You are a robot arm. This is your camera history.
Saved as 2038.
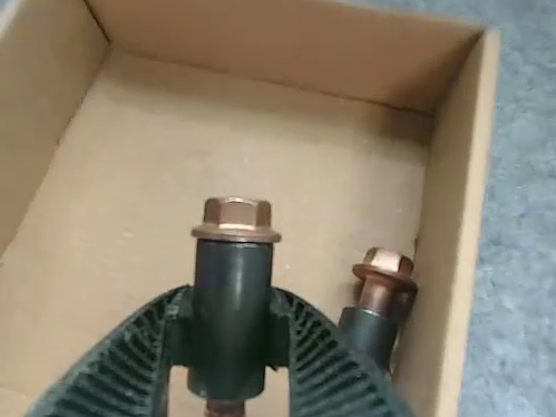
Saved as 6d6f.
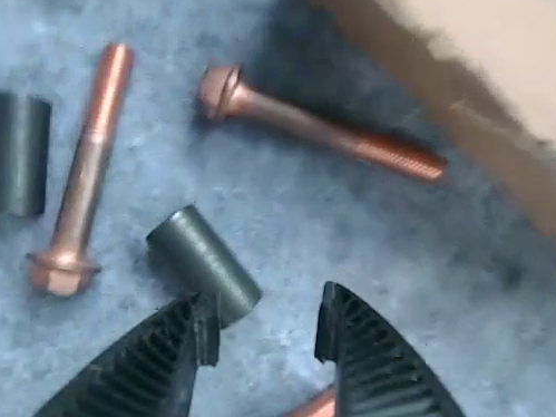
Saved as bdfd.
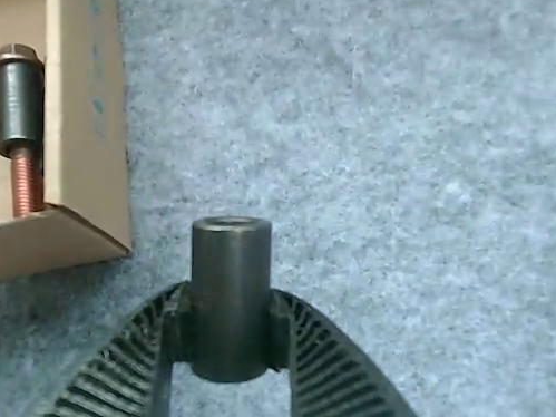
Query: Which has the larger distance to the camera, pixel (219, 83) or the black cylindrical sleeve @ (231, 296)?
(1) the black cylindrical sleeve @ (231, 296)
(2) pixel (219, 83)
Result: (2)
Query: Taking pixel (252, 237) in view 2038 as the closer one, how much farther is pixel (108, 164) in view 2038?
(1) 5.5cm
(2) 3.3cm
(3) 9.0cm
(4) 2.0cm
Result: (3)
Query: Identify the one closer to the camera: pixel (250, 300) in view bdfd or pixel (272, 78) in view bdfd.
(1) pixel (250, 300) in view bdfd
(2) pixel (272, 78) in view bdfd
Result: (1)
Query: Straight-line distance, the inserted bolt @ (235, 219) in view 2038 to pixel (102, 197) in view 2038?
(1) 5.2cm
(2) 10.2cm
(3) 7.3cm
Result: (2)
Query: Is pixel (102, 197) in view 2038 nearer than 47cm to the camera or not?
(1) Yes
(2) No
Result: (1)
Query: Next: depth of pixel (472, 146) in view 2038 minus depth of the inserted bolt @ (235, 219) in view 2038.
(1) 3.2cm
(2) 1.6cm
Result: (1)
